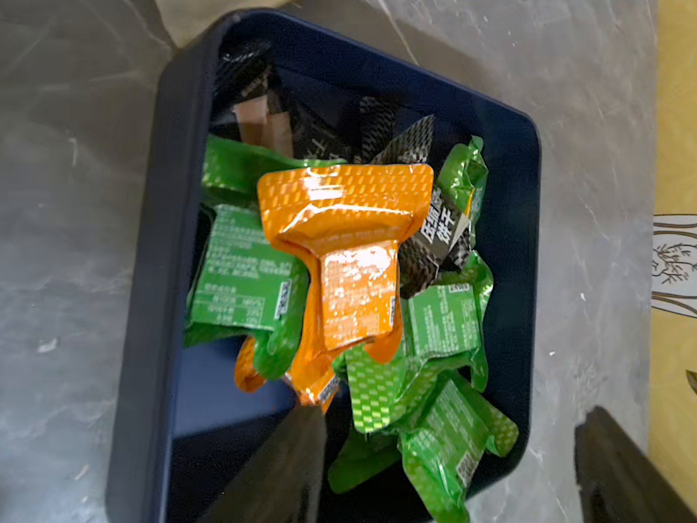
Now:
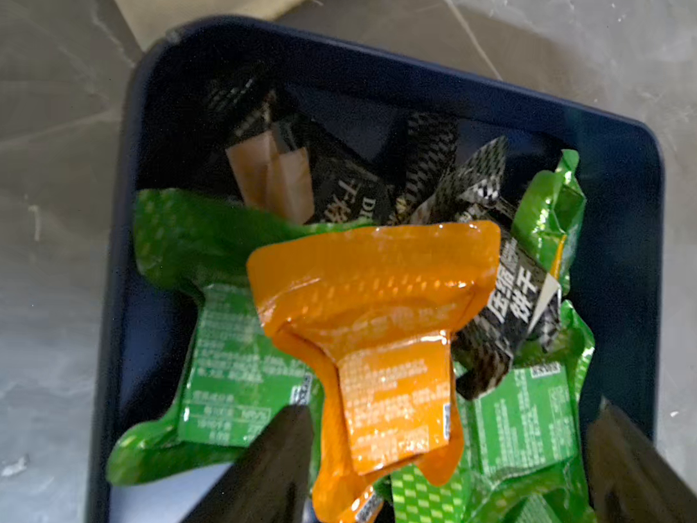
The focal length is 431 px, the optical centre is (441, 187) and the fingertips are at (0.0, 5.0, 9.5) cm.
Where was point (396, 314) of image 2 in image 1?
[359, 228]
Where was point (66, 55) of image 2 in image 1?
[103, 24]
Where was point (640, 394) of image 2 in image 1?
[523, 323]
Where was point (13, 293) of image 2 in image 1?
[54, 206]
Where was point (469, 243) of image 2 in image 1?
[412, 181]
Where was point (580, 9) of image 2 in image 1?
[485, 33]
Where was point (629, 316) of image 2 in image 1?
[517, 262]
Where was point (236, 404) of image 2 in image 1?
[238, 294]
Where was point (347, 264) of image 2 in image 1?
[326, 190]
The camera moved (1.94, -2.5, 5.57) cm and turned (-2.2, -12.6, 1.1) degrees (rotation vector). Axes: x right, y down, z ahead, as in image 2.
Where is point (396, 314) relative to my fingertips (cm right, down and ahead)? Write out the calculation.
In image 1: (359, 228)
Lens distortion: small
Corrected for the turn = (359, 228) rotated by (2.2, 12.6, -1.1) degrees = (455, 211)
Shift in y = 211 - 314 = -103 px
Pixels from centre = 211 - 187 = 24 px
Depth = (focal length * move down - pixels from centre * move ahead) / shift = (431 * (-2.5) - 24 * 5.57) / (-103) = (-1077.5 - 133.68) / (-103) = -1211.18 / (-103) = 11.8 cm
Right of the camera ~ -1.2 cm
Down from the camera ~ 3.2 cm
From the fingertips = (right, down, depth) - fingertips = (-1.2, 3.2, 11.8) - (0.0, 5.0, 9.5) = (-1.2, -1.8, 2.3) cm
Would the fingertips close on that exact spot? no
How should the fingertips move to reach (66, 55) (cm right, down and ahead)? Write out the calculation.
In image 1: (103, 24)
Lens distortion: small
Corrected for the turn = (103, 24) rotated by (2.2, 12.6, -1.1) degrees = (229, 32)
Shift in x = 229 - 66 = 163 px
Pixels from centre = 229 - 441 = -212 px
Depth = (focal length * move right - pixels from centre * move ahead) / shift = (431 * 1.94 - (-212) * 5.57) / 163 = (836.14 - (-1180.84)) / 163 = 2016.98 / 163 = 12.4 cm
Right of the camera ~ -10.9 cm
Down from the camera ~ -3.6 cm
From the fingertips = (right, down, depth) - fingertips = (-10.9, -3.6, 12.4) - (0.0, 5.0, 9.5) = (-10.9, -8.6, 2.9) cm
Would the fingertips close on that exact spot? no
